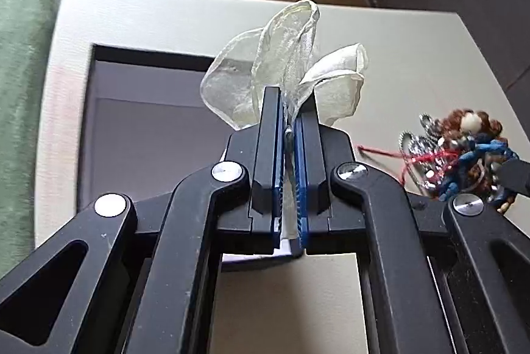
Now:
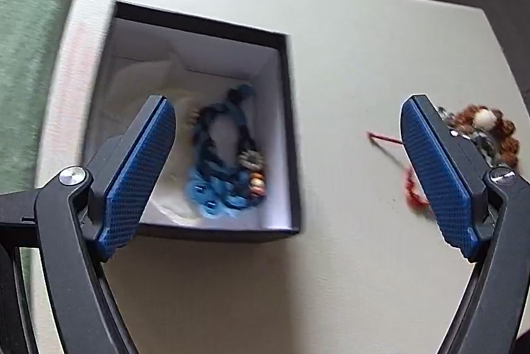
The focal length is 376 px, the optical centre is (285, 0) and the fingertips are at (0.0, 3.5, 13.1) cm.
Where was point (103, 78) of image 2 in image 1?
[88, 121]
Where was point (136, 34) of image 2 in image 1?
[116, 75]
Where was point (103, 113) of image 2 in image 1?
[93, 155]
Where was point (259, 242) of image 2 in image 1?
[259, 269]
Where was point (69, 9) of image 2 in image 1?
[48, 53]
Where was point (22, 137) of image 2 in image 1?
[14, 186]
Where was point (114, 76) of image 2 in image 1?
[100, 118]
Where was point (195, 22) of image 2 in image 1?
[174, 58]
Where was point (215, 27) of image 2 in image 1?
[194, 61]
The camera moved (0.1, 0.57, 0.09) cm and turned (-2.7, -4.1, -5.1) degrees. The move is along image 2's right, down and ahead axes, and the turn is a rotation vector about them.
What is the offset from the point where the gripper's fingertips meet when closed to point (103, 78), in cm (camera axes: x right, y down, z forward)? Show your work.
In image 1: (88, 121)
Lens distortion: too large to triangulate
Estimated depth ≈ 18.0 cm
Right of the camera ≈ -9.7 cm
Down from the camera ≈ 4.2 cm
From the fingertips = (right, down, depth) − fingertips = (-9.7, 4.2, 18.0) − (0.0, 3.5, 13.1) = (-9.7, 0.7, 4.9) cm
If I closed now, would that point be between the fingertips? no
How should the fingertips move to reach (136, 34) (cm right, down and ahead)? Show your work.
In image 1: (116, 75)
Lens distortion: too large to triangulate
Estimated depth ≈ 20.2 cm
Right of the camera ≈ -8.5 cm
Down from the camera ≈ 2.0 cm
From the fingertips = (right, down, depth) − fingertips = (-8.5, 2.0, 20.2) − (0.0, 3.5, 13.1) = (-8.5, -1.5, 7.1) cm
If I closed now, would that point be between the fingertips? no
